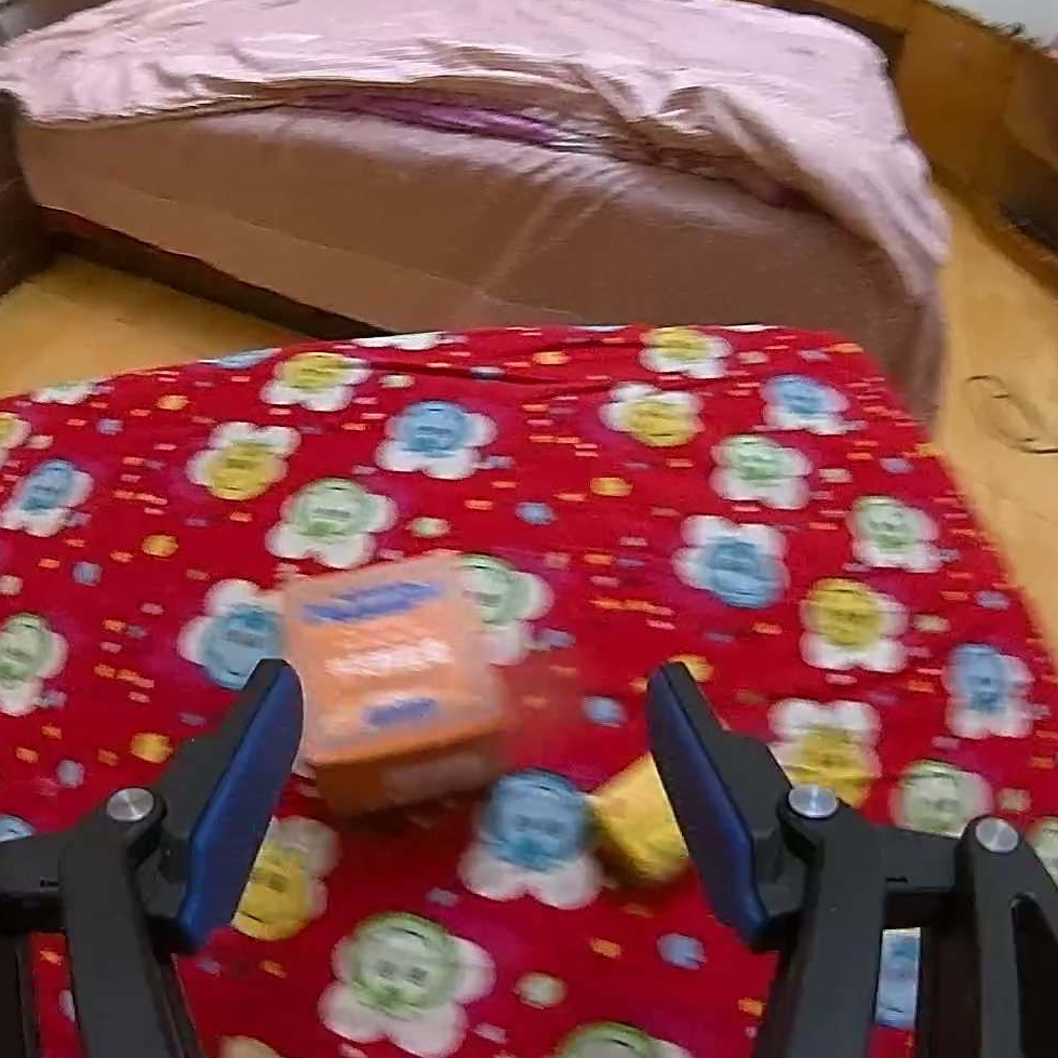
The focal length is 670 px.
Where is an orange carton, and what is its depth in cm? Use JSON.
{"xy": [384, 646], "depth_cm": 14.5}
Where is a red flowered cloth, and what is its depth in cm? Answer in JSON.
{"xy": [30, 593], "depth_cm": 20.0}
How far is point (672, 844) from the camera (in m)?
0.141
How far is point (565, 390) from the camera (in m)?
0.267
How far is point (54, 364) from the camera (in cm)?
115.4
